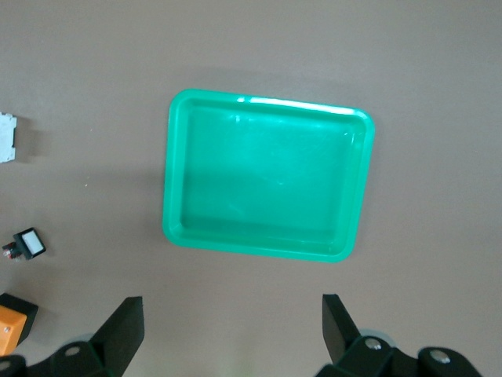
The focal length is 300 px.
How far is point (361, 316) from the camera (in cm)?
58.1
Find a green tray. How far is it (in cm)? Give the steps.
Location: (265, 173)
Edge pixels: (166, 165), (364, 187)
Span in the image = √((364 − 166)² + (187 − 165)²) = 199 px
Actual span ≈ 33.1 cm
Depth = focal length × actual span ÷ span in the image = 300 × 33.1 ÷ 199 = 49.9 cm
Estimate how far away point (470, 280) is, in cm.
56.4
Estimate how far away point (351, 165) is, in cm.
52.4
